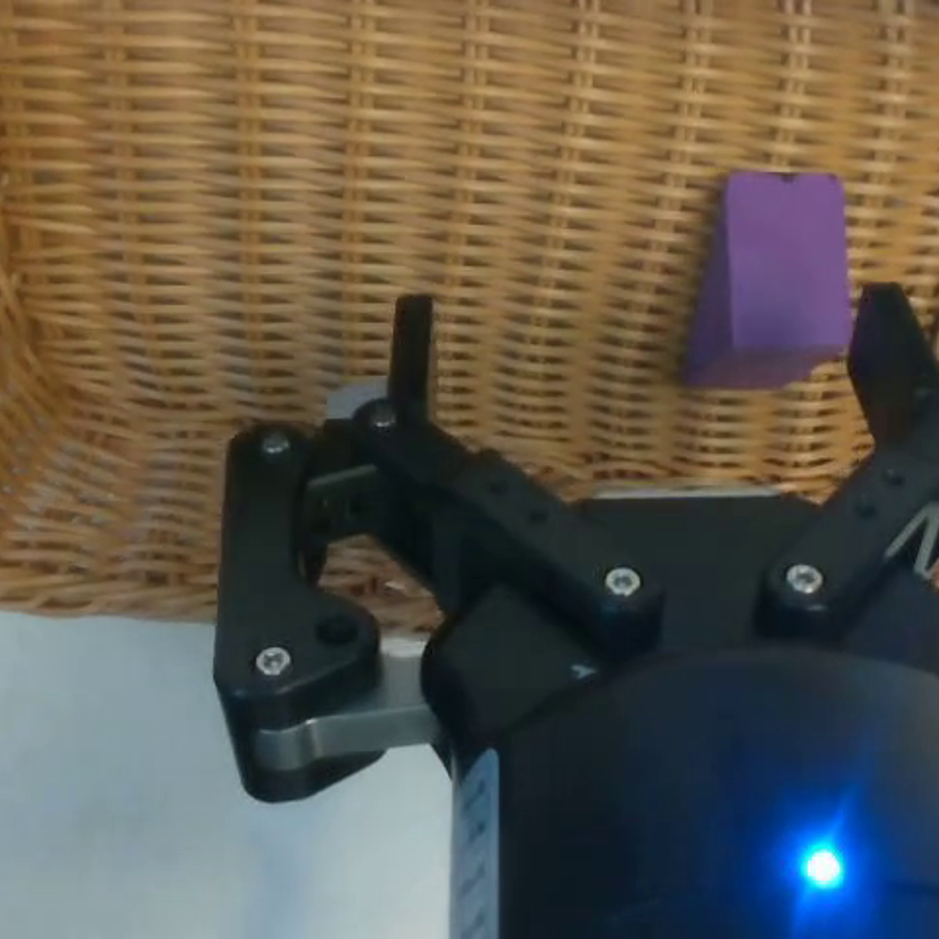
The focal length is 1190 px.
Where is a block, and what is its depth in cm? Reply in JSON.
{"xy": [773, 302], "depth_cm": 28.0}
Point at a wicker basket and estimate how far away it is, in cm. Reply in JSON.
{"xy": [139, 223], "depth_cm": 29.5}
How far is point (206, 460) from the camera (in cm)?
32.4
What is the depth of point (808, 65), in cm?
27.5
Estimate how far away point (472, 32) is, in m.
0.270
